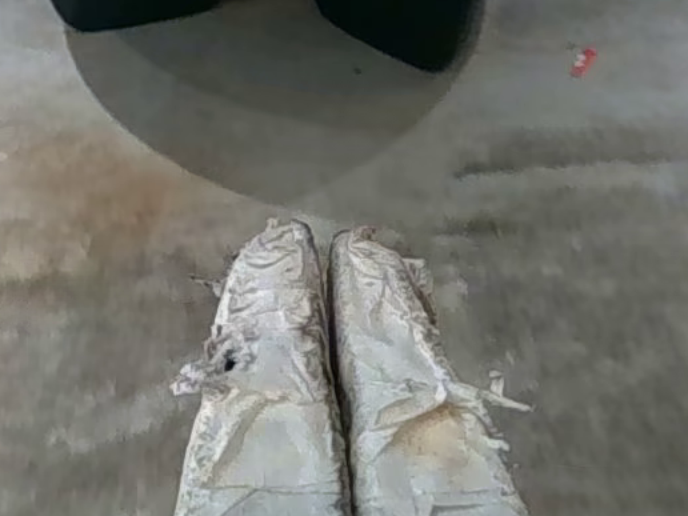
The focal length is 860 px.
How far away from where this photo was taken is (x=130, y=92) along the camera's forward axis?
114.2 cm

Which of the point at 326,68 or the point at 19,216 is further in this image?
the point at 326,68

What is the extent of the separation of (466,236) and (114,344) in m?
0.401

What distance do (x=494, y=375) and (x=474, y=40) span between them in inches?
21.46

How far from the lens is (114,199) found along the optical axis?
101.0 cm

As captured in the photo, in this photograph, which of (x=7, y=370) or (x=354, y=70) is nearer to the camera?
(x=7, y=370)

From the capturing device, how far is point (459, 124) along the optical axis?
109.7 cm

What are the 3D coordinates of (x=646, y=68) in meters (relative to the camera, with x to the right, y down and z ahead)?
(0.384, -0.242, 1.172)

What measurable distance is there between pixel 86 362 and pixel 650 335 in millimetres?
570

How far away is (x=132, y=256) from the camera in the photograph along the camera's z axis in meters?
0.952

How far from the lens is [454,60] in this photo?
116.6 cm

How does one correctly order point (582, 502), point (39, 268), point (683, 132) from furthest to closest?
1. point (683, 132)
2. point (39, 268)
3. point (582, 502)

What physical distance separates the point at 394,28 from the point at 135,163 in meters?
0.385

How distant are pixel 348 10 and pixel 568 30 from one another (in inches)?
11.85

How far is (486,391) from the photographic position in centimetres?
83.5

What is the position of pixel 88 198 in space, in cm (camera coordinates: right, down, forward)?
(-31.0, -7.2, 101.3)

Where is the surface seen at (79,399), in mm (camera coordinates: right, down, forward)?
(-267, 142, 829)

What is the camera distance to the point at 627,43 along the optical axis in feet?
3.960

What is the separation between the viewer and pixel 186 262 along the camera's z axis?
94.6 cm

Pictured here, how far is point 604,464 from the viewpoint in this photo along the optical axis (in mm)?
793

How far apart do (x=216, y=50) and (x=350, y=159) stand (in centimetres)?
29.2

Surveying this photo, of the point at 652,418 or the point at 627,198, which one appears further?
the point at 627,198

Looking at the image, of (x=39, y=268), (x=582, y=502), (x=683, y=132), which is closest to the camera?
(x=582, y=502)
